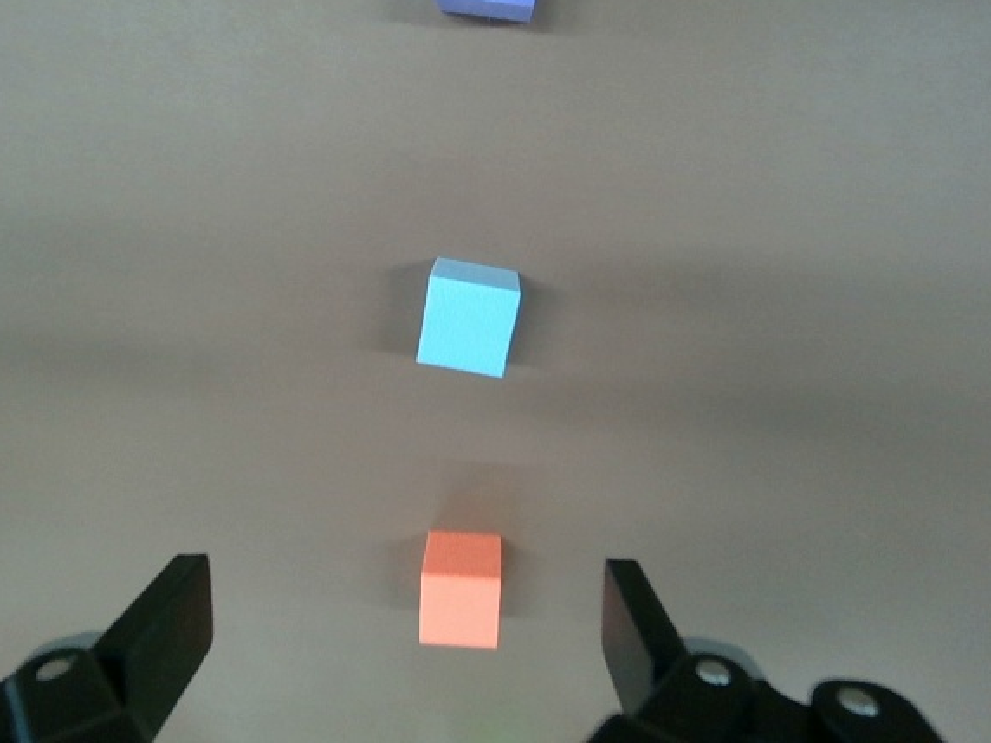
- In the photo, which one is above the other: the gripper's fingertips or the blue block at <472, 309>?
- The blue block at <472, 309>.
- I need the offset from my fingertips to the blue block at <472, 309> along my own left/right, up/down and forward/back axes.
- Right by 2.2cm, then up by 4.2cm, then forward by 27.6cm.
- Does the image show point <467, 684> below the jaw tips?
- Yes.
